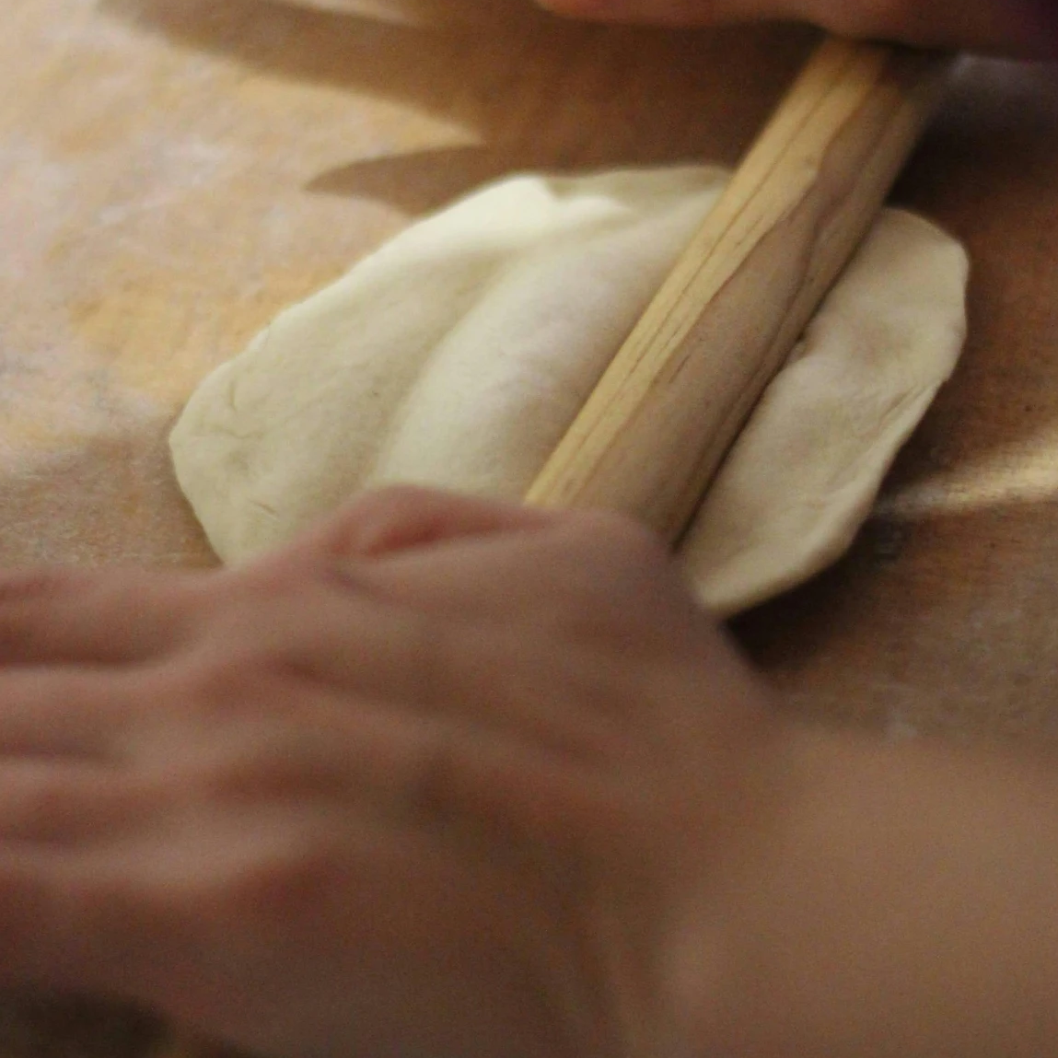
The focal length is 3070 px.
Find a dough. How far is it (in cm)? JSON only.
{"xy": [534, 357], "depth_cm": 53.5}
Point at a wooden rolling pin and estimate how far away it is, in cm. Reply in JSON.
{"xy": [617, 457], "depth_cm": 50.4}
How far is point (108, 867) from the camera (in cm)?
44.1
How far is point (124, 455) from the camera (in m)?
0.55
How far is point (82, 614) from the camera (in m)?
0.48
